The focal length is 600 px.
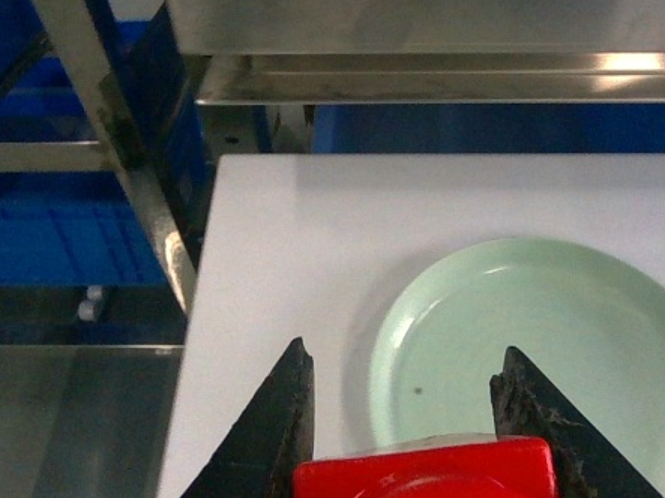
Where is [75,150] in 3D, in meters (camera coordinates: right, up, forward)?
(-0.231, 0.089, 0.544)

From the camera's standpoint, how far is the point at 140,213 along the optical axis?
61.8 centimetres

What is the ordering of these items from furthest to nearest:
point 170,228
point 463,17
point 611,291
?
point 170,228, point 611,291, point 463,17

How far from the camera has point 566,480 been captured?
7.2 cm

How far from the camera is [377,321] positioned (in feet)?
1.10

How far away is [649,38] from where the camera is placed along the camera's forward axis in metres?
0.29

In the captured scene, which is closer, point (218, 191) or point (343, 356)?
point (343, 356)

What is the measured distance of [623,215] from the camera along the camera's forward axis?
0.37 m

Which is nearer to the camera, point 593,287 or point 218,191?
point 593,287

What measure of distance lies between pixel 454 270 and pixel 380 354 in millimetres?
67

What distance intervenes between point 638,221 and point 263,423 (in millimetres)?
357

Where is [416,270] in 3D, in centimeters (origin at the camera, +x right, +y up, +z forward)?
(5.0, -1.2, 35.5)

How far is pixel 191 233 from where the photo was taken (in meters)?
0.69

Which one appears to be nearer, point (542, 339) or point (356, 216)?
point (542, 339)

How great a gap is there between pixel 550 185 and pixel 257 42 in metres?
0.21

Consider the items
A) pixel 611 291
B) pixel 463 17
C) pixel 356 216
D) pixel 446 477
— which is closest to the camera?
pixel 446 477

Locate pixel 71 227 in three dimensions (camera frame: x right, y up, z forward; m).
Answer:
(-0.371, 0.032, 0.862)

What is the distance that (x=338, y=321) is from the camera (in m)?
0.34

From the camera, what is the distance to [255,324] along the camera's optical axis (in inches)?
13.36

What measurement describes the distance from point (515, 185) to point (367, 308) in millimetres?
136

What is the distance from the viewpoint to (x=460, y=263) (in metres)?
0.34

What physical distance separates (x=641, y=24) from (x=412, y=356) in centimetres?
20.4

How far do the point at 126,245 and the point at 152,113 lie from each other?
1.249 feet
